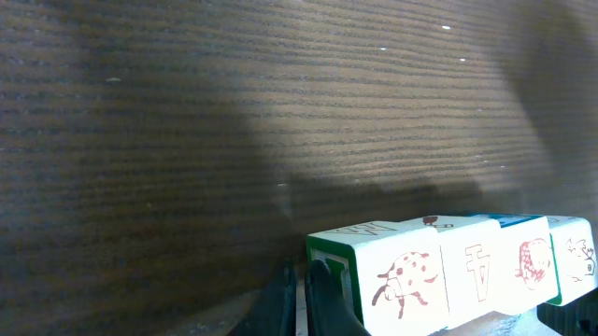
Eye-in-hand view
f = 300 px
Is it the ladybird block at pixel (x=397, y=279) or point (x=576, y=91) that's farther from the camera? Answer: point (x=576, y=91)
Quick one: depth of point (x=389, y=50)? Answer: 5.0 inches
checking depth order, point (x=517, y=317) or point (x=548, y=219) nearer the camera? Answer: point (x=548, y=219)
